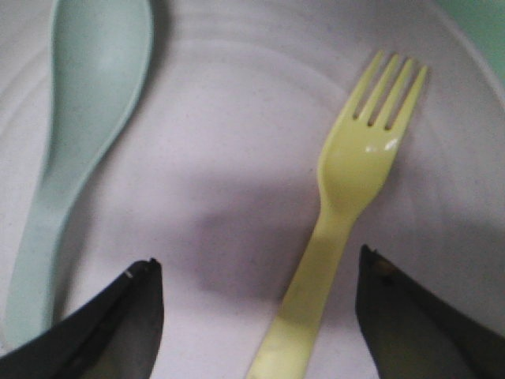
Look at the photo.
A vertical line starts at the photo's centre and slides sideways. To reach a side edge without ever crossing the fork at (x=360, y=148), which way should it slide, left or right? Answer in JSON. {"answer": "left"}
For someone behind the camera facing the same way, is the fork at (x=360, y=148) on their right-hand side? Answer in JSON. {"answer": "yes"}
